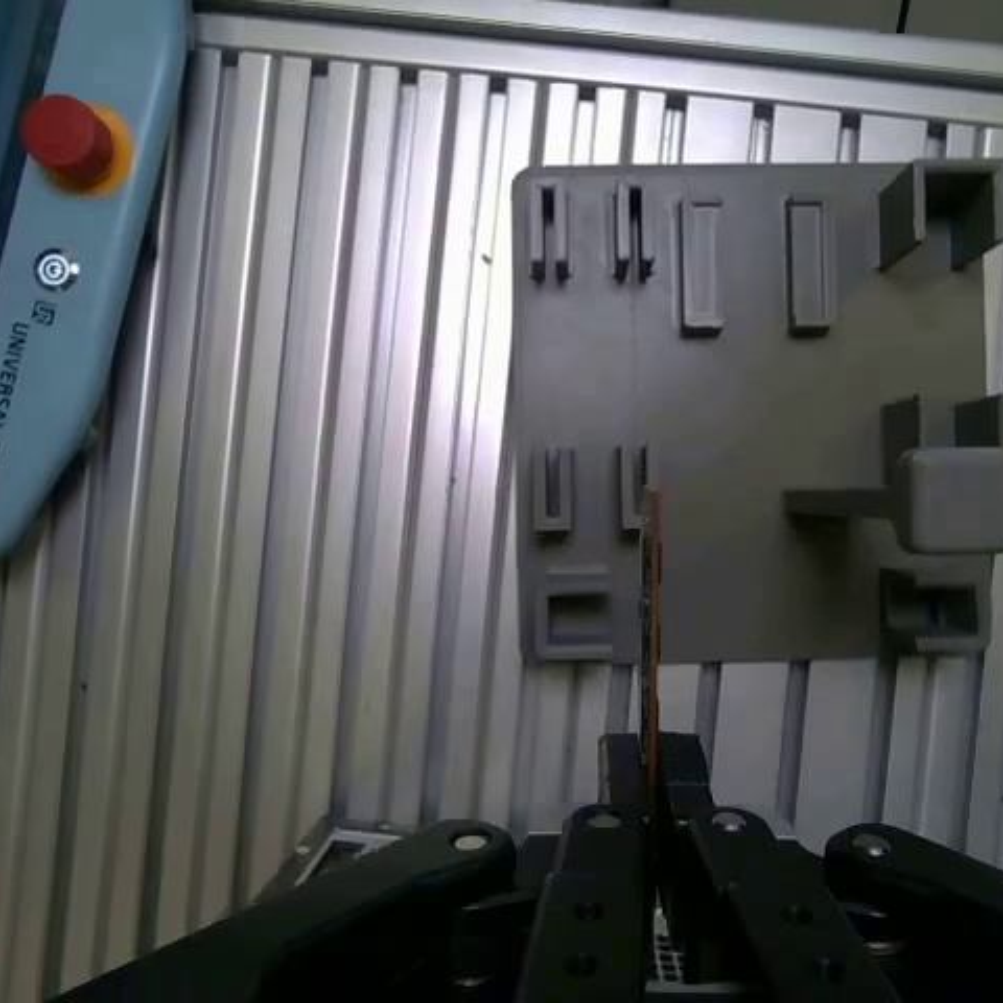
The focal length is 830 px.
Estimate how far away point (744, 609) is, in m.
0.358
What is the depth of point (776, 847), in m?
0.109
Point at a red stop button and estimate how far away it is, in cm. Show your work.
Pixel: (65, 134)
Opposite edges: (42, 166), (96, 112)
Size in the image = √((96 − 42)² + (166 − 112)²) = 76 px
Real size ≈ 2.8 cm
Depth = focal length × real size ÷ size in the image = 830 × 2.8 ÷ 76 = 30.6 cm
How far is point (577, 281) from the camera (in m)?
0.354
